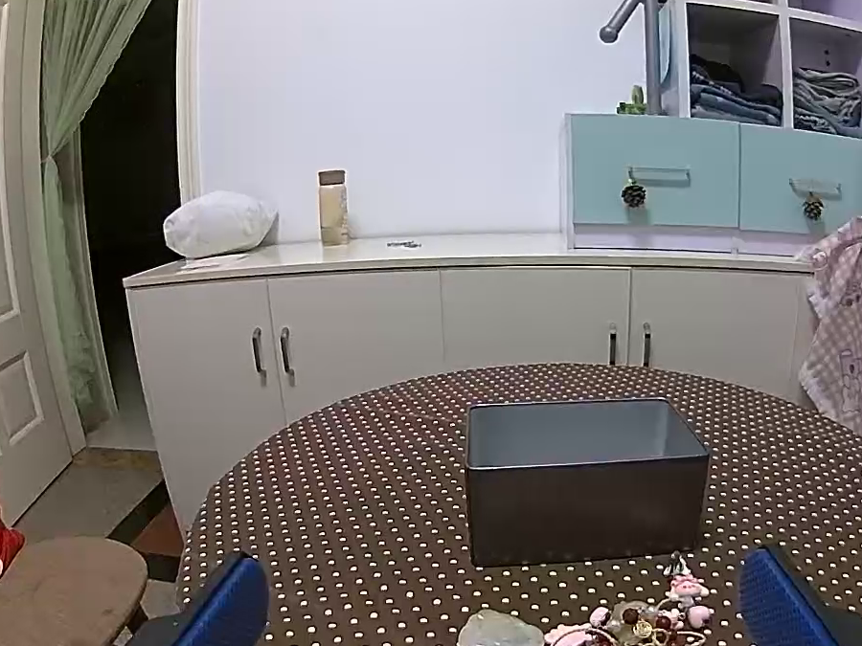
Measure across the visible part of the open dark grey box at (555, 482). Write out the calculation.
True span ≈ 13.9 cm
Endpoints: (465, 487), (708, 474)
Apparent span = √((708 - 465)² + (487 - 474)²) = 243 px
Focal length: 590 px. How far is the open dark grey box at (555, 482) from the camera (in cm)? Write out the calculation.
Depth = focal length × true span / apparent span = 590 × 13.9 / 243 = 33.7 cm
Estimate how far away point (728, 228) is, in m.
1.181
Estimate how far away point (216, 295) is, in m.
1.168
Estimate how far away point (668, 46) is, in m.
1.098
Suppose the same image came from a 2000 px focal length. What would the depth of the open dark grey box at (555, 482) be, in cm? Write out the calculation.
Depth = focal length × true span / apparent span = 2000 × 13.9 / 243 = 114.4 cm
